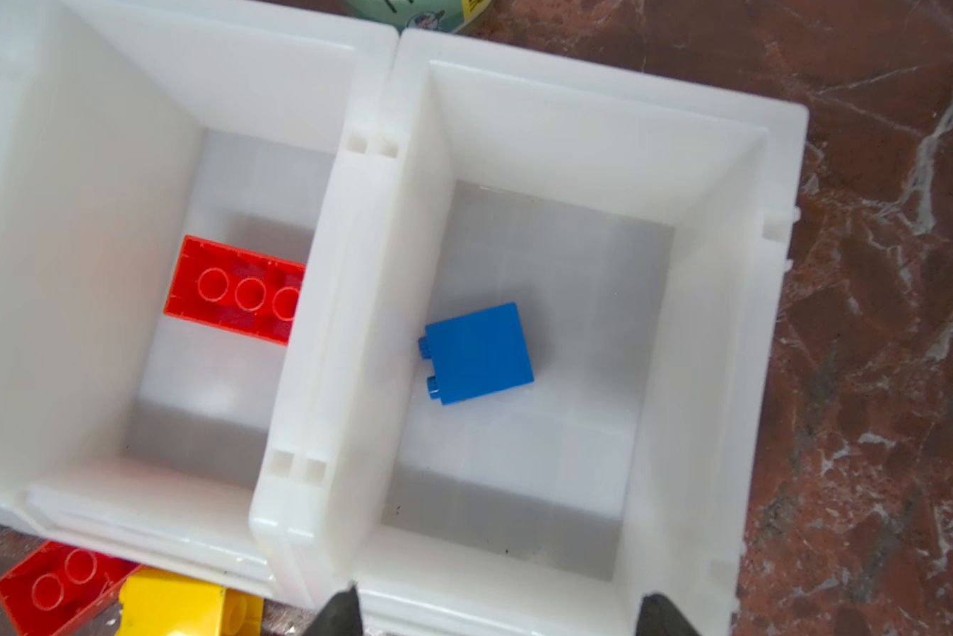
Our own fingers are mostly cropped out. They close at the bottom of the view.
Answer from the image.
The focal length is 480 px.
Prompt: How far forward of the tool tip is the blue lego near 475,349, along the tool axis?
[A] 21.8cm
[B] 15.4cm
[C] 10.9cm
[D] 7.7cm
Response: C

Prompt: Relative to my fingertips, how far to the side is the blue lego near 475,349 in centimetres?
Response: left by 1.0cm

